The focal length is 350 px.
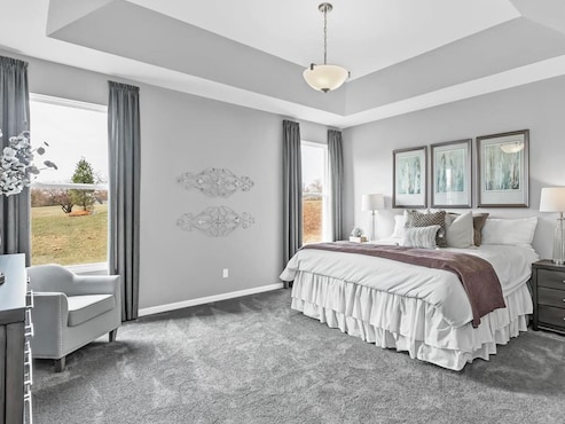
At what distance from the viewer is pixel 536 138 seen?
3.83 m

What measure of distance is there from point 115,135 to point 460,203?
4.26 metres

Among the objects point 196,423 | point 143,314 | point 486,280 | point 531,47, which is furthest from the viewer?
point 143,314

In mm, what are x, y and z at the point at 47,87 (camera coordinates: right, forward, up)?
(-2305, 3668, 1231)

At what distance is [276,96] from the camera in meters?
4.61

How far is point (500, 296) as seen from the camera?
113 inches

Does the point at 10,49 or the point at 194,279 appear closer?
the point at 10,49

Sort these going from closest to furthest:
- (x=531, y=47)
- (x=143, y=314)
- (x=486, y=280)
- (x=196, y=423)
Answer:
(x=196, y=423) < (x=486, y=280) < (x=531, y=47) < (x=143, y=314)

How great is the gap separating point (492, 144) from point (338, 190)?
2.56m

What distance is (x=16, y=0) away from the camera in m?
2.75

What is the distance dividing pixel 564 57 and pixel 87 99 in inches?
189

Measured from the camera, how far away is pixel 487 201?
4.28 meters

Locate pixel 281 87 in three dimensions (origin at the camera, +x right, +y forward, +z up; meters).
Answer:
(0.00, 4.63, 1.63)

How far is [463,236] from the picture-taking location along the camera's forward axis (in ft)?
12.4

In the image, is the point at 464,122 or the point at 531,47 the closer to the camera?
the point at 531,47

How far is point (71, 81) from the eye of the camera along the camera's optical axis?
3.79m

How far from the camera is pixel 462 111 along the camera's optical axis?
4.53 metres

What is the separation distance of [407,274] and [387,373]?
2.58 feet

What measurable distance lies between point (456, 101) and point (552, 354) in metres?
3.20

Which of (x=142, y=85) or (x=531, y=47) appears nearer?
(x=531, y=47)

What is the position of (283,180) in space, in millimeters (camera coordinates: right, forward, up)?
(33, 5398, 481)

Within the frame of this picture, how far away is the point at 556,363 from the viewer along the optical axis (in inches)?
105

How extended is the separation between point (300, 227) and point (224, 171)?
1.52 meters
